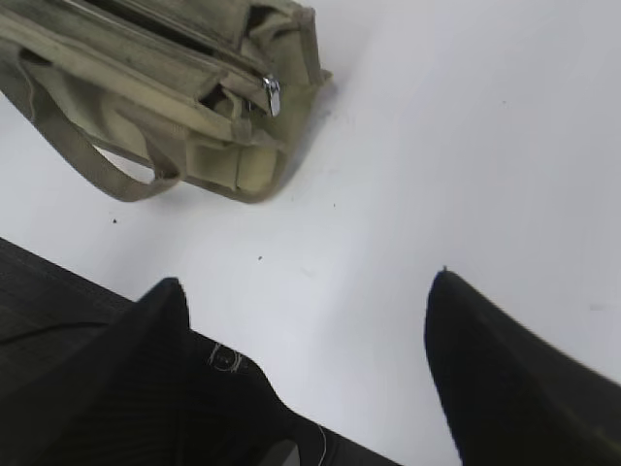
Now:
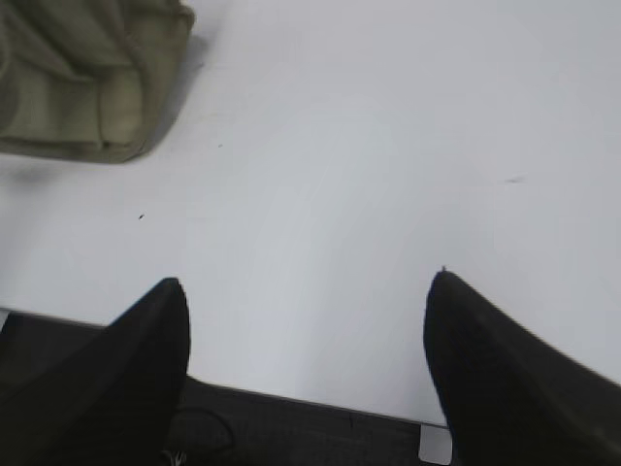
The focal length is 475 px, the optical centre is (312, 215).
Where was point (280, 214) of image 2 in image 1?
[375, 284]
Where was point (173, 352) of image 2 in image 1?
on the gripper
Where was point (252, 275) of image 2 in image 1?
[342, 334]
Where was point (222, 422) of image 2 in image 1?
hidden
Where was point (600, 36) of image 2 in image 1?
out of view
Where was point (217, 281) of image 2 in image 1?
[314, 332]
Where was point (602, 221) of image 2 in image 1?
out of view
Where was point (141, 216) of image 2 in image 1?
[260, 258]
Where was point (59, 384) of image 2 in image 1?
on the gripper
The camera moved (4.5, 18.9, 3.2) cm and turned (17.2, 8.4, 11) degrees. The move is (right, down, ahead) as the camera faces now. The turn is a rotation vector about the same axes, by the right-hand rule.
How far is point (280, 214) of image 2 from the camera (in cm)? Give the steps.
In image 1: (375, 284)
Lens distortion: small
With the camera's turn undone = (375, 284) rotated by (-17.2, -8.4, -11) degrees = (335, 431)
Parallax in y = 431 − 214 = 217 px
Pixels from centre = 431 − 215 = 216 px
Depth = (focal length × move down − pixels from centre × move ahead) ÷ parallax = (475 × 18.9 − 216 × 3.2) ÷ 217 = (8977.5 − 691.2) ÷ 217 = 8286.3 ÷ 217 = 38.2 cm
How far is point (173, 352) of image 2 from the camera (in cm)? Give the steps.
In image 1: it moves with the camera, so can't triangulate
Depth by eye ≈ 10.8 cm
